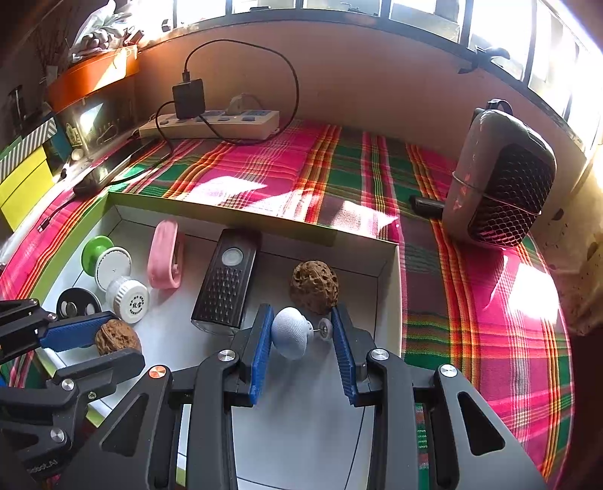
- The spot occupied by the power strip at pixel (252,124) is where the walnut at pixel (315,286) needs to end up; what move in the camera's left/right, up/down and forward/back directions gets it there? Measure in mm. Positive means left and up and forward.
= [73, 194, 162]
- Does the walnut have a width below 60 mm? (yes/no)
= yes
